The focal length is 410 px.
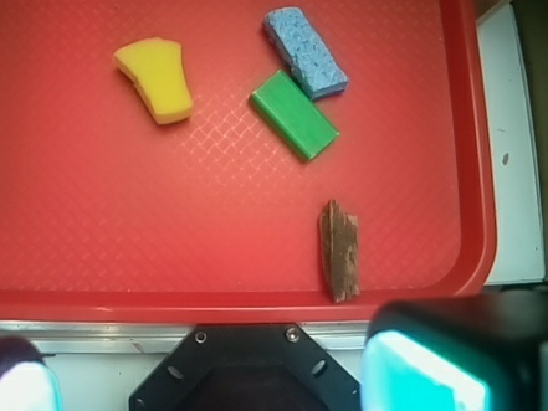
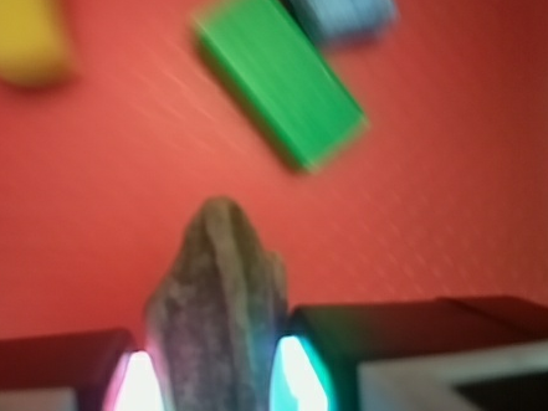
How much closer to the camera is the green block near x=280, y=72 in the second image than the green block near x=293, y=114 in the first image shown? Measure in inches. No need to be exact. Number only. 6
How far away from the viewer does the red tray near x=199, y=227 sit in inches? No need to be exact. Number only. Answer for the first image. 11
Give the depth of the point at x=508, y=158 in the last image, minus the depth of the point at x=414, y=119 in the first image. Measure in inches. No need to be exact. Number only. -6
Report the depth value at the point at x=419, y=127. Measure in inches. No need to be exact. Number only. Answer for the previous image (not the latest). 12
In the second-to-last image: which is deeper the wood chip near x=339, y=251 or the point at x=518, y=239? point at x=518, y=239
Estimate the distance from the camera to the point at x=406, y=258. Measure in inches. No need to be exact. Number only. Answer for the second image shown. 7
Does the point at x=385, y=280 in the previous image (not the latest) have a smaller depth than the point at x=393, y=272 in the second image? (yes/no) No
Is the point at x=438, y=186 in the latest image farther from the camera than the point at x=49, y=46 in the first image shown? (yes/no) No
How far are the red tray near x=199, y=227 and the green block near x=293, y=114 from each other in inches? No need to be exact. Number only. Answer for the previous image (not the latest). 4
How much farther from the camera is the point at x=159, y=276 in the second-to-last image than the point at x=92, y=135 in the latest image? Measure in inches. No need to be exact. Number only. 5
